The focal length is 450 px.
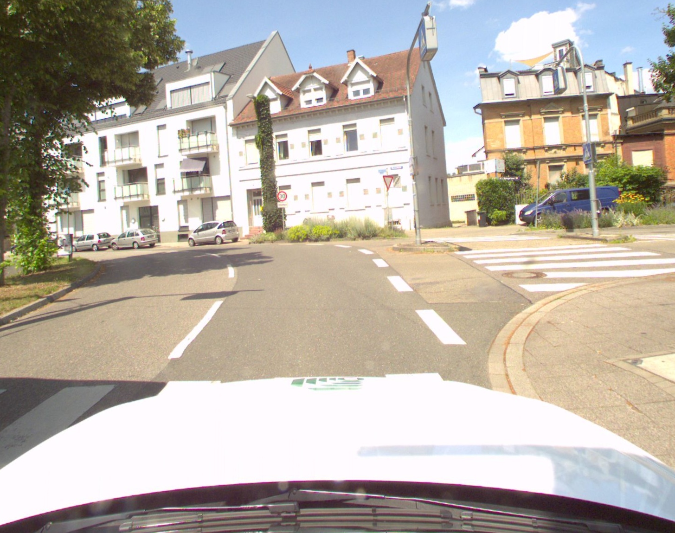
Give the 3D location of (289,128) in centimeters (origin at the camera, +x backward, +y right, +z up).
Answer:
(-3065, -345, 960)

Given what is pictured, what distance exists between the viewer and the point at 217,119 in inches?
1285

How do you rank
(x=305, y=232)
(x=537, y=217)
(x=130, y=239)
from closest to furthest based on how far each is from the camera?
(x=537, y=217) < (x=305, y=232) < (x=130, y=239)

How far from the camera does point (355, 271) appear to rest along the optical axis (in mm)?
10138

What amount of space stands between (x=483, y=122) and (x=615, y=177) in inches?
336

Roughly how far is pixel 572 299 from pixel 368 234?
15497mm

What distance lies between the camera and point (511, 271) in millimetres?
8762

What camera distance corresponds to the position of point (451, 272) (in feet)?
30.5

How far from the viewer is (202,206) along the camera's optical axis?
34.4 meters

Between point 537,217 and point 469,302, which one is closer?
point 469,302

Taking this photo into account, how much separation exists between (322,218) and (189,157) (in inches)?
606

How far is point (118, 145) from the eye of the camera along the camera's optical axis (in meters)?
37.1

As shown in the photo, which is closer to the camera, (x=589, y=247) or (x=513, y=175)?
(x=589, y=247)

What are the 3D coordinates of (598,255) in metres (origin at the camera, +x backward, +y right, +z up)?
(-10.36, 5.83, 0.27)

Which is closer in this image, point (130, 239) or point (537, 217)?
point (537, 217)

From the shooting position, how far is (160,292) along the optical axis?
8942mm

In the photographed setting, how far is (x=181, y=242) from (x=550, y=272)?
103 feet

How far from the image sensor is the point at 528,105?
1161 inches

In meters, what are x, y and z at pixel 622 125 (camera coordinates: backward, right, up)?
(-33.90, 21.61, 10.57)

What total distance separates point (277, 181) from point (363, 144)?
6440mm

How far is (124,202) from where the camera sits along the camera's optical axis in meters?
35.9

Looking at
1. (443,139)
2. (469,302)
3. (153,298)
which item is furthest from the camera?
(443,139)

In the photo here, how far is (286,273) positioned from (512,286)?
4875 mm
